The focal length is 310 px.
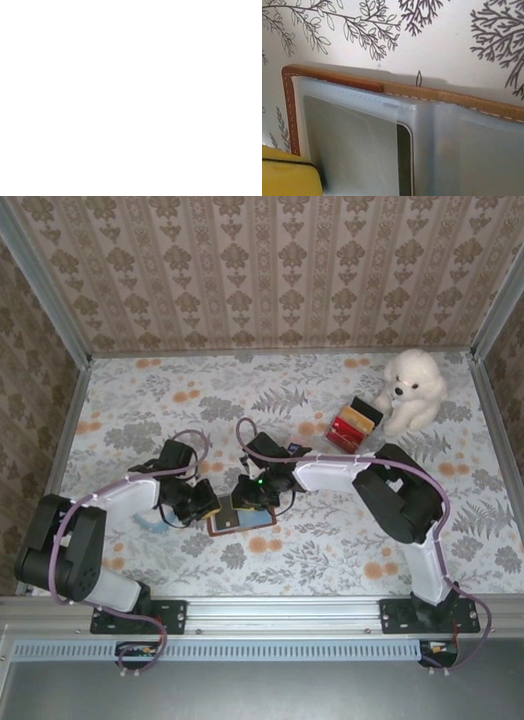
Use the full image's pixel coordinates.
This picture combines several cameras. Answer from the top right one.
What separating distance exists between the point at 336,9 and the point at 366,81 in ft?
0.08

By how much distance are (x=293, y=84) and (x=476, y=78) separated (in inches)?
3.21

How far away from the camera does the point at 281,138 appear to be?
15.4cm

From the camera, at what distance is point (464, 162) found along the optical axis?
79 mm

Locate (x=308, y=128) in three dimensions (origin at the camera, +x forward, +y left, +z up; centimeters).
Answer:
(12.9, 3.5, -1.3)

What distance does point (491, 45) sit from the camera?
2.73 inches

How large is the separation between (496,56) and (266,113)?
126mm

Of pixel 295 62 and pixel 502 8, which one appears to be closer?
pixel 502 8

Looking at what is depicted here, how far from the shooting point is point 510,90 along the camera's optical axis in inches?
2.70

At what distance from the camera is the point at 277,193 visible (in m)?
0.10

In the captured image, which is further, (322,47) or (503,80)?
(322,47)

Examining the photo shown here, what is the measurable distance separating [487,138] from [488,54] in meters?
0.02

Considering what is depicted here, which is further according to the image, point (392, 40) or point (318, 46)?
point (318, 46)

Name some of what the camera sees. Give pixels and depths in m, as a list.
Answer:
- credit card [405, 169]: 0.090 m

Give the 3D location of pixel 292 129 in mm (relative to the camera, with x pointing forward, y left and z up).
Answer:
(141, 46, -15)

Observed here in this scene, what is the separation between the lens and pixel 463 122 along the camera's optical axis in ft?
0.25

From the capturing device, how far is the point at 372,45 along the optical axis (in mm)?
95

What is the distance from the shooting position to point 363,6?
0.305ft
